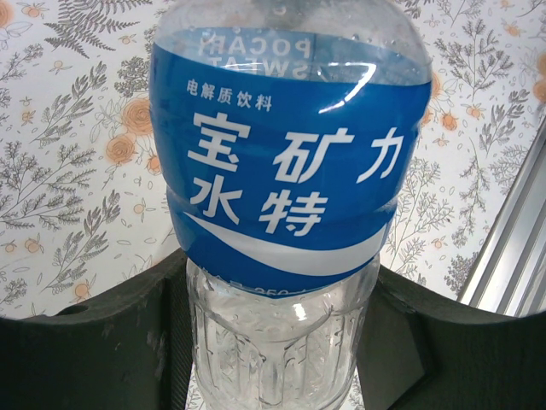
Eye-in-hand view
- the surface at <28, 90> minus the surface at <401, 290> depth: 9.9 inches
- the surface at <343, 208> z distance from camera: 2.6 inches
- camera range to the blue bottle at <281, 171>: 2.3 inches
